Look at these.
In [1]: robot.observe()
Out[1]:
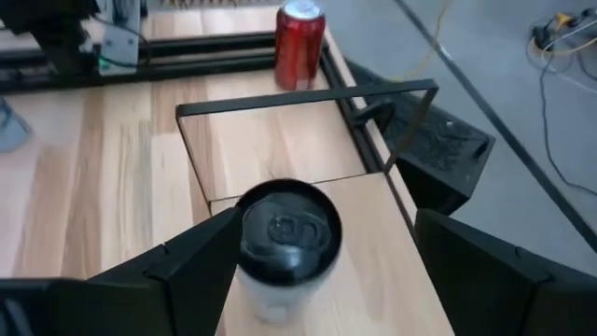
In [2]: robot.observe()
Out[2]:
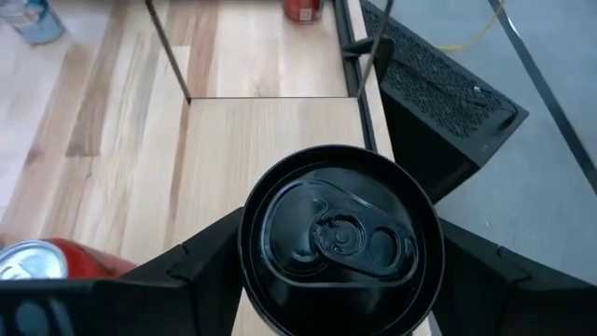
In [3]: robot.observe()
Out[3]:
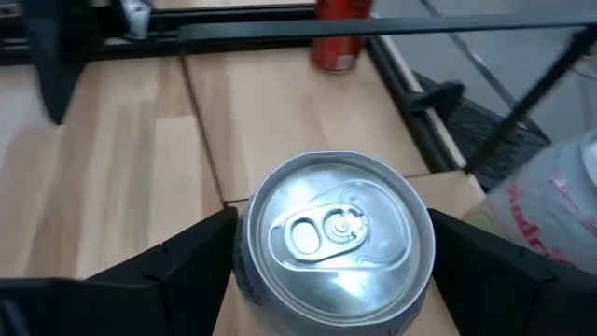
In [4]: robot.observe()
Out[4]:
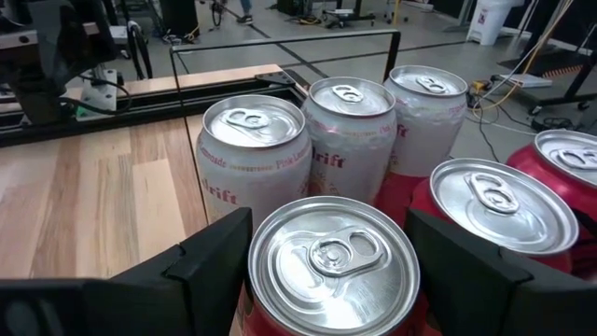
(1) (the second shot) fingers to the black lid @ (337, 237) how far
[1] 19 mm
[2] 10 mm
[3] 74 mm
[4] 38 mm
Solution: 4
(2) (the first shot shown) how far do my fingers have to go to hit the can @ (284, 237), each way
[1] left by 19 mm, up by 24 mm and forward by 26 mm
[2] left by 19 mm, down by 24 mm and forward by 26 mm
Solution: 2
